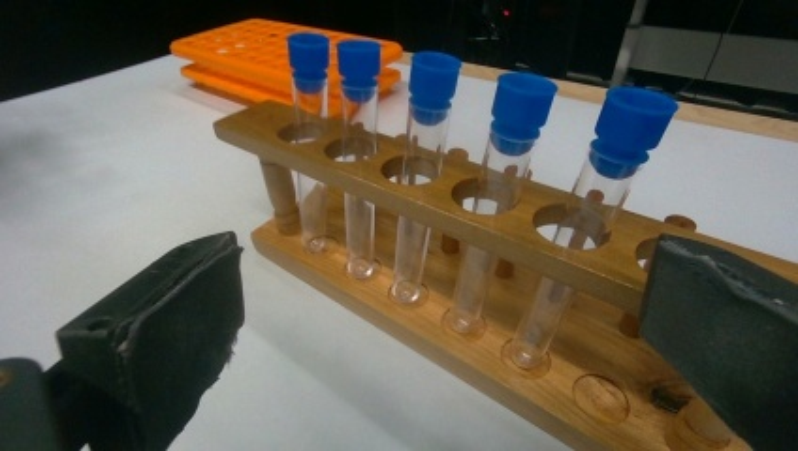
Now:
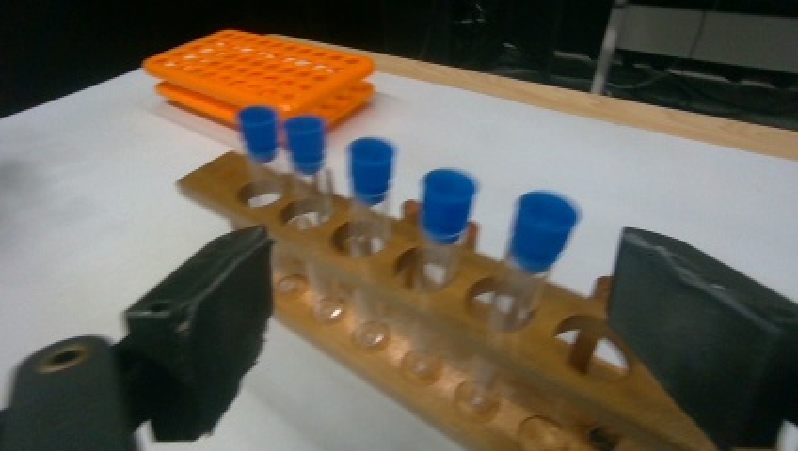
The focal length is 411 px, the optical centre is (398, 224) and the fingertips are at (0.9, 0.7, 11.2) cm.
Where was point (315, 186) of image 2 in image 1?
[360, 126]
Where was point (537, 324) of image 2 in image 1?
[614, 244]
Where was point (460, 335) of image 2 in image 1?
[530, 251]
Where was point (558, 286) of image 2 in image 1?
[632, 212]
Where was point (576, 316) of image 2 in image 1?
[655, 239]
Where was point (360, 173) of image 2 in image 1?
[419, 80]
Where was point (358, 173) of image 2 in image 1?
[417, 81]
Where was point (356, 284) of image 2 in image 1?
[410, 211]
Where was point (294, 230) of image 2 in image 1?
[340, 162]
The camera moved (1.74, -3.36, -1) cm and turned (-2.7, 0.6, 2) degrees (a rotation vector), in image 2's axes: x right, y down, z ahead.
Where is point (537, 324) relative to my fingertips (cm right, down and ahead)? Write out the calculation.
Same point in image 1: (614, 244)
Lens distortion: small
Corrected for the turn = (614, 244) rotated by (2.7, -0.6, -2) degrees = (609, 217)
Parallax in y = 217 − 324 = -107 px
Pixels from centre = 217 − 224 = -7 px
Depth = (focal length × move down − pixels from centre × move ahead) ÷ parallax = (411 × (-3.36) − (-7) × (-1)) ÷ (-107) = (-1380.96 − 7) ÷ (-107) = -1387.96 ÷ (-107) = 13.0 cm
Right of the camera = (x − centre x) × depth ÷ focal length = (537 − 398) × 13.0 ÷ 411 = 4.4 cm
Down from the camera = (y − centre y) × depth ÷ focal length = (324 − 224) × 13.0 ÷ 411 = 3.2 cm
From the fingertips = (right, down, depth) − fingertips = (4.4, 3.2, 13.0) − (0.9, 0.7, 11.2) = (3.5, 2.5, 1.8) cm
If I closed now, would that point be between the fingertips? no
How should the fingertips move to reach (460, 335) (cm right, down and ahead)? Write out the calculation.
Same point in image 1: (530, 251)
Lens distortion: small
Corrected for the turn = (530, 251) rotated by (2.7, -0.6, -2) degrees = (526, 227)
Parallax in y = 227 − 335 = -108 px
Pixels from centre = 227 − 224 = 3 px
Depth = (focal length × move down − pixels from centre × move ahead) ÷ parallax = (411 × (-3.36) − 3 × (-1)) ÷ (-108) = (-1380.96 − (-3)) ÷ (-108) = -1377.96 ÷ (-108) = 12.8 cm
Right of the camera = (x − centre x) × depth ÷ focal length = (460 − 398) × 12.8 ÷ 411 = 1.9 cm
Down from the camera = (y − centre y) × depth ÷ focal length = (335 − 224) × 12.8 ÷ 411 = 3.5 cm
From the fingertips = (right, down, depth) − fingertips = (1.9, 3.5, 12.8) − (0.9, 0.7, 11.2) = (1.0, 2.8, 1.6) cm
If I closed now, would that point be between the fingertips? no
